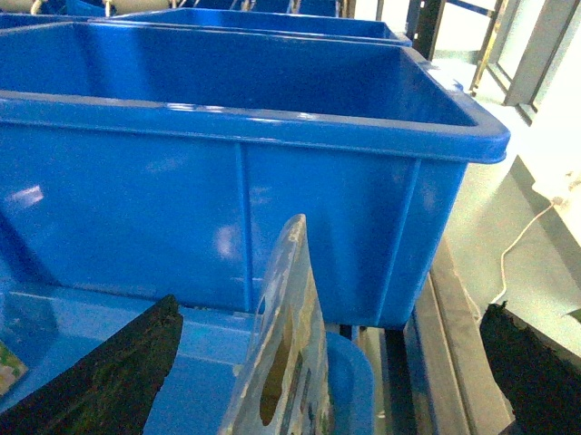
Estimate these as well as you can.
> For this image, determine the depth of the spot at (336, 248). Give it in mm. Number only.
238
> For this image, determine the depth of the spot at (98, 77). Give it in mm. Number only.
539
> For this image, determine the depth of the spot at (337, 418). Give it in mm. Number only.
233
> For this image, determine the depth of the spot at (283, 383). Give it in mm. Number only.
124
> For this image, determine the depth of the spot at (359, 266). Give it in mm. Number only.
245
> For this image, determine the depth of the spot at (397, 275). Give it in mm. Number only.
248
